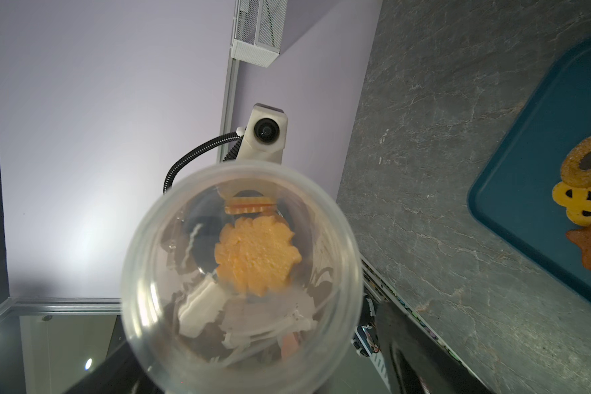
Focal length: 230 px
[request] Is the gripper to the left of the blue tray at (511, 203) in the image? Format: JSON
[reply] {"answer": true}
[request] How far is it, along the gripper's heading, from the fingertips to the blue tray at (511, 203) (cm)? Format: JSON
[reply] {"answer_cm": 19}
